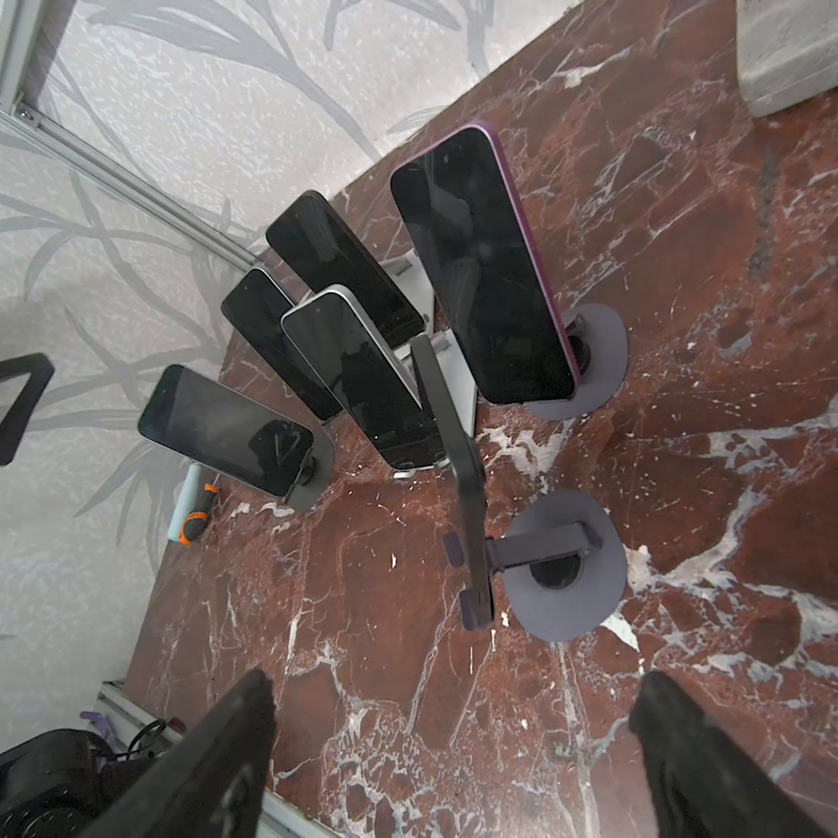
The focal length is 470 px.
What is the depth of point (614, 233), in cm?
35.4
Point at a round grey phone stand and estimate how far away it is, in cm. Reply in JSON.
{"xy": [598, 333], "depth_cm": 33.1}
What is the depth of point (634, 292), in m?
0.325
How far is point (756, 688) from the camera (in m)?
0.213
